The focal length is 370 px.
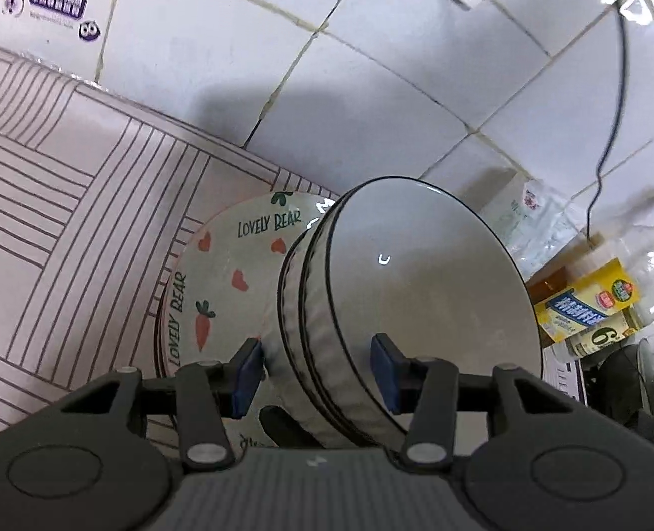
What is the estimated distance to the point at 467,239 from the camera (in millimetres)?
177

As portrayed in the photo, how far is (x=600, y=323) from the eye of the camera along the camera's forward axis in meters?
0.393

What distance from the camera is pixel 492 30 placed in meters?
0.204

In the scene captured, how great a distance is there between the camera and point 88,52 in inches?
8.26

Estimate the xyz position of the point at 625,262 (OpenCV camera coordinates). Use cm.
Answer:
(33.3, -0.4, 31.3)

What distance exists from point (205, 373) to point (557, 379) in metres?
0.503

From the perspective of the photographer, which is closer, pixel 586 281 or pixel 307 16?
pixel 307 16

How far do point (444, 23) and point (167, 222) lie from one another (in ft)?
0.754

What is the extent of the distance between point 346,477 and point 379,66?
25.7 cm

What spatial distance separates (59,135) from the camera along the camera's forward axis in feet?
0.631

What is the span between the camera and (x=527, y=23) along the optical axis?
19.3 cm

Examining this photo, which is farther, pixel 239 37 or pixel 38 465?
pixel 239 37

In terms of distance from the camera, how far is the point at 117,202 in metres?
0.205

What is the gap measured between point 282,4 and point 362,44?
0.062 metres

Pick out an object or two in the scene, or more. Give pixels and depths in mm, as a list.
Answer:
- stacked bowls (391, 300): 176 mm

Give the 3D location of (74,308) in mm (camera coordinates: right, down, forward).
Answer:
(-132, 22, 160)

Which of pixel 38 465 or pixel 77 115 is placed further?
pixel 77 115

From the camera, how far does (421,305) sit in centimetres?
17.9
